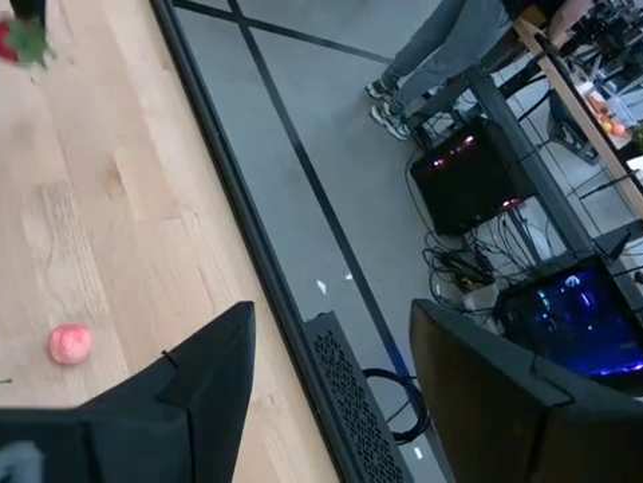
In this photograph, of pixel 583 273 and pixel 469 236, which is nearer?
pixel 583 273

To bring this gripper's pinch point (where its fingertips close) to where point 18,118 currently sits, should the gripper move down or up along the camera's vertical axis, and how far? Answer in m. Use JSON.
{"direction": "up", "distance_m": 0.131}

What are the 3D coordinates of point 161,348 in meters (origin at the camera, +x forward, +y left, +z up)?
(0.364, 0.139, -0.092)

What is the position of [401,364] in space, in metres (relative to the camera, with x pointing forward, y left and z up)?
(1.806, -0.323, -0.503)

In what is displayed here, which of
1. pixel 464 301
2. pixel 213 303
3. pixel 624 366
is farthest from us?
pixel 464 301

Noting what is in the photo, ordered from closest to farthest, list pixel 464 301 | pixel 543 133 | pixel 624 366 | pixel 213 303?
pixel 213 303 < pixel 624 366 < pixel 464 301 < pixel 543 133

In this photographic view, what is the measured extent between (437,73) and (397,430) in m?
1.827

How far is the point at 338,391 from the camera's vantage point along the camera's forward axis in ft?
2.685

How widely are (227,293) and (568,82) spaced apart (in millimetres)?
2233

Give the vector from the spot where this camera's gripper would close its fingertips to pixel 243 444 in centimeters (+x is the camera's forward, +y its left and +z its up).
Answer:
(26.2, 7.1, -15.8)

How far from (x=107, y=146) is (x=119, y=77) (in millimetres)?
102

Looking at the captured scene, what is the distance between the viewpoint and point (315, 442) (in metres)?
0.417

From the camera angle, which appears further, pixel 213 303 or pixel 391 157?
pixel 391 157

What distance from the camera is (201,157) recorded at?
1.600 feet

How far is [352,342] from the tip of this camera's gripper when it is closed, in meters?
1.626

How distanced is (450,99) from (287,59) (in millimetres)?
1008

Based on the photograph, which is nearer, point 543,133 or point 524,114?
point 524,114

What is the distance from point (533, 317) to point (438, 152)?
1.020 metres

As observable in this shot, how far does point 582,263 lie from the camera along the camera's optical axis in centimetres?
189.9

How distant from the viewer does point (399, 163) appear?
8.425 feet

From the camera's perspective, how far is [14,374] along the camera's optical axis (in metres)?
0.288

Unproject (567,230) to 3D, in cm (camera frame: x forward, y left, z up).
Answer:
(223.9, -121.3, 5.6)

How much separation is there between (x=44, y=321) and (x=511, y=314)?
2111 millimetres

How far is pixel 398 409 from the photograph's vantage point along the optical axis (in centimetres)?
164.2

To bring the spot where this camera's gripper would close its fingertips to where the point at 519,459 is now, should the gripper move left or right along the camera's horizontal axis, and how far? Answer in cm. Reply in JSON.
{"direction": "right", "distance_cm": 2.7}

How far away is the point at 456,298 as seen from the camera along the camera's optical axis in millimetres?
2239

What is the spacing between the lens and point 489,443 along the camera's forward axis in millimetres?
73
